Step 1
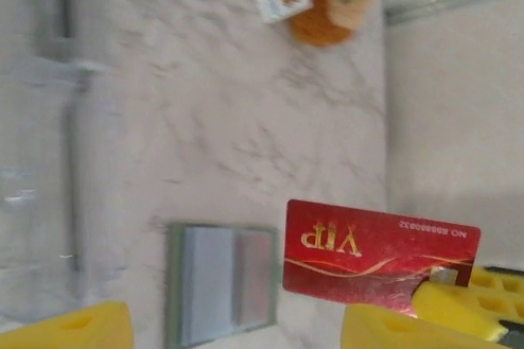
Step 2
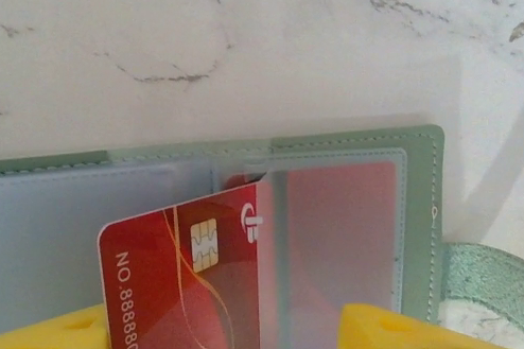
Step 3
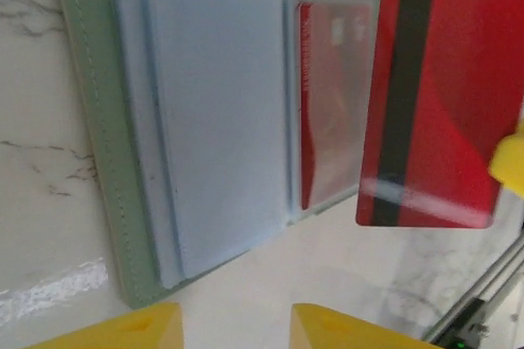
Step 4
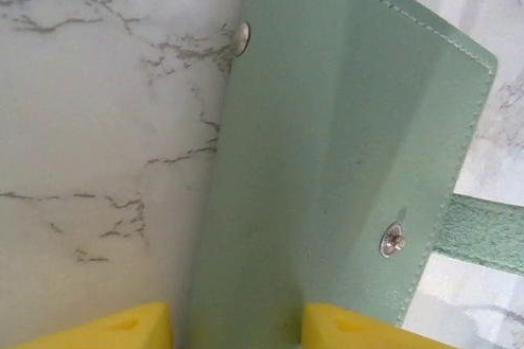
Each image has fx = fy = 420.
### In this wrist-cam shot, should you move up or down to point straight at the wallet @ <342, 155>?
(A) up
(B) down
(A)

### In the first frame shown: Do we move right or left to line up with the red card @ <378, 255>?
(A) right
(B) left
(A)

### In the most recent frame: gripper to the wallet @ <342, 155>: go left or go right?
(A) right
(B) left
(A)

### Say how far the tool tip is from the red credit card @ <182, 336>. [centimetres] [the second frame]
1.5 centimetres

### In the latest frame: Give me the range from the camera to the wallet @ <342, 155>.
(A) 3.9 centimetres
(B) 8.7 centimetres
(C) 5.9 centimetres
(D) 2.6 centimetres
(B)

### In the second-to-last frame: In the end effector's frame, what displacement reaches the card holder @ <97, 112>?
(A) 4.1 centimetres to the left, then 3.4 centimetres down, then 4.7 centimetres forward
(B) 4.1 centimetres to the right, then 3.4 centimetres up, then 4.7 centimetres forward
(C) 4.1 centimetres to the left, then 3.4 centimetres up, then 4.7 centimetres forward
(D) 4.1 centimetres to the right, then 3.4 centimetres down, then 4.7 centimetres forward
(C)

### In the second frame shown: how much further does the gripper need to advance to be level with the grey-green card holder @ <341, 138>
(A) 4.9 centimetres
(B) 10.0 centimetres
(A)

